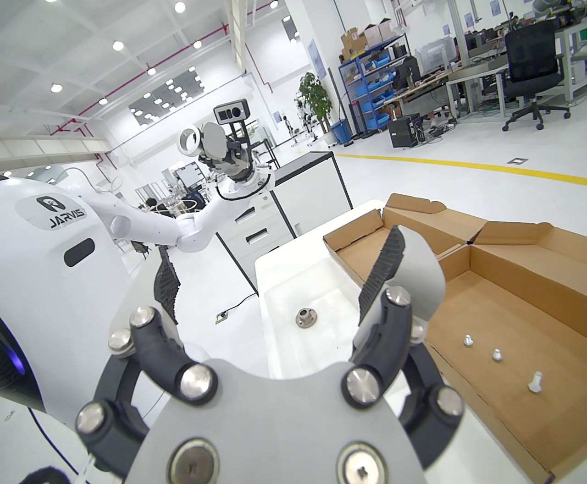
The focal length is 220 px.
Relative to the camera, pixel 431,12 is deeper than the hub at 306,318 by 3.70 m.
Looking through the camera, pixel 300,231 is about 1.27 m away.
In the real scene, pixel 462,65 and the hub at 306,318 are separated by 4.84 m, point to point.
Weighing pixel 520,204 against pixel 447,196 for camera distance, the nearer is pixel 520,204.
In terms of distance to the camera, between pixel 78,125 and pixel 462,65 the larger belongs to pixel 78,125.
The range from the camera to pixel 80,128 is 5.85 m.
